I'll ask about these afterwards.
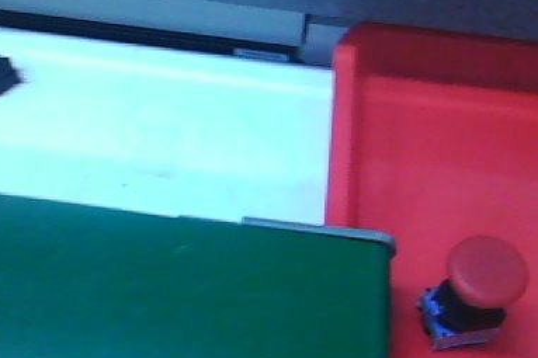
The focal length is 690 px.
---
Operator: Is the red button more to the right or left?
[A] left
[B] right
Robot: B
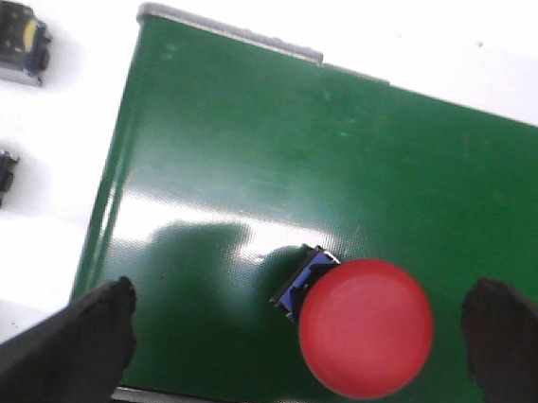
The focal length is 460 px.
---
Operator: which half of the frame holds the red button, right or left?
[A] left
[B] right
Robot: B
